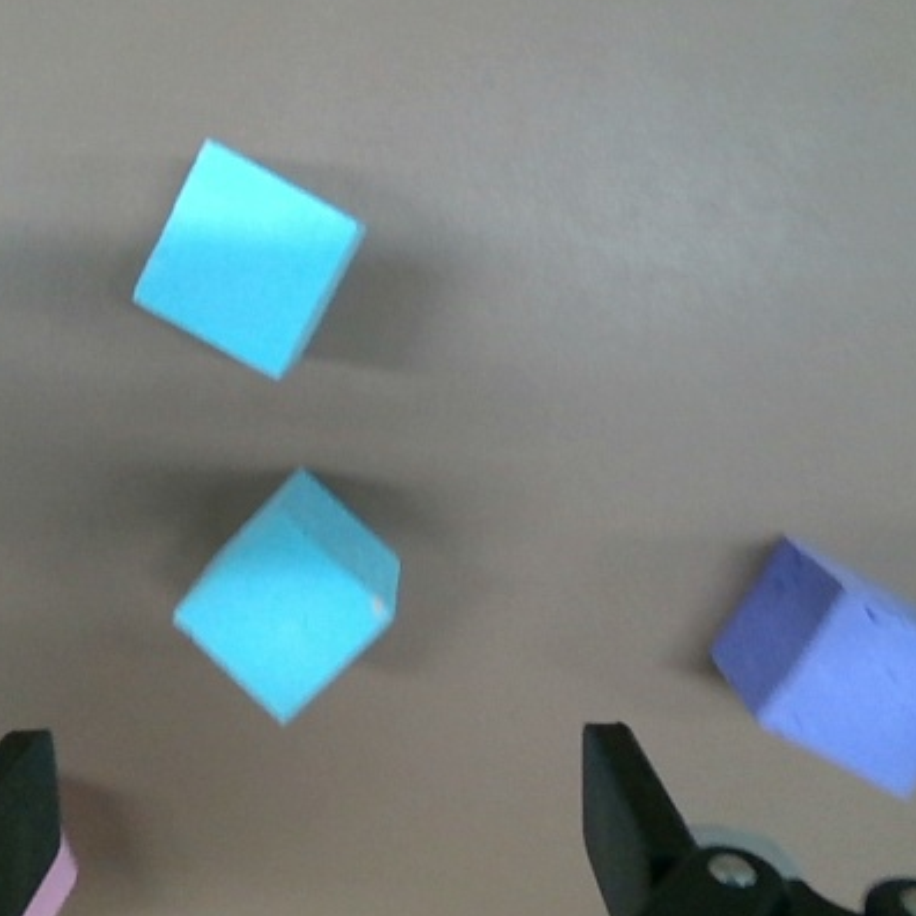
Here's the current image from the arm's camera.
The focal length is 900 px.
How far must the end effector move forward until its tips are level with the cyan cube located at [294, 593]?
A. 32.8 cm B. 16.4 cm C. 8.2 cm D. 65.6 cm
B.
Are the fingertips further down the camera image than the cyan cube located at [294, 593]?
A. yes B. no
A.
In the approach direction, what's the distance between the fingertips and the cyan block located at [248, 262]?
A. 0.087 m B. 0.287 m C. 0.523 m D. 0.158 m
D.
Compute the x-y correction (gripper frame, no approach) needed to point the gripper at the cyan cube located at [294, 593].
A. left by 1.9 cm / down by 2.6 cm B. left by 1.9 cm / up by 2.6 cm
A.
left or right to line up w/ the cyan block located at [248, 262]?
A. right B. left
B.
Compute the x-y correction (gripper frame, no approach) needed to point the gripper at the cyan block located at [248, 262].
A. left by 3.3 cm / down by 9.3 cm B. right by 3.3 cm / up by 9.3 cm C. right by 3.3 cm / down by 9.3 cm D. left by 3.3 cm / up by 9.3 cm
D.
